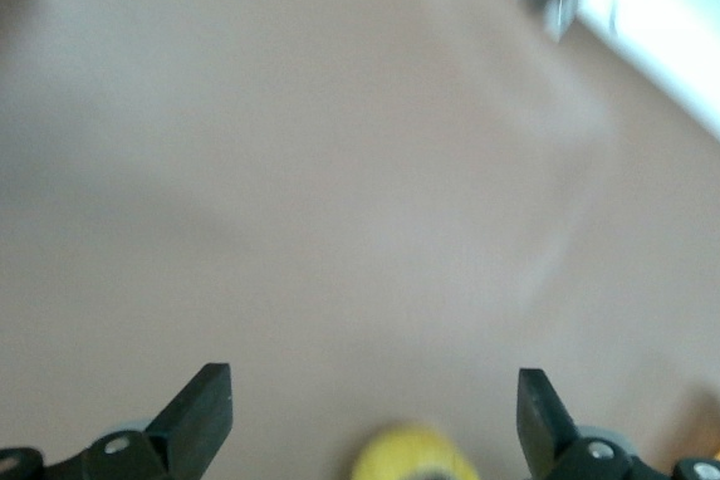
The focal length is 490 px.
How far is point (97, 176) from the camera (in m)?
0.371
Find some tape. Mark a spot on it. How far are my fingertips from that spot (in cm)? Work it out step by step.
Where the fingertips would meet: pixel (375, 394), depth ≈ 16.4 cm
Tape: pixel (406, 455), depth ≈ 42.0 cm
Ahead = object depth − fingertip depth = 42.0 − 16.4 = 25.6 cm
Right of the fingertips ≈ 1.1 cm
Down from the fingertips ≈ 15.0 cm
Straight-line distance = √(ahead² + right² + down²) = √(25.6² + 1.1² + 15.0²) = 29.7 cm
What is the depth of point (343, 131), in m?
0.423
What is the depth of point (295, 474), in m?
0.413
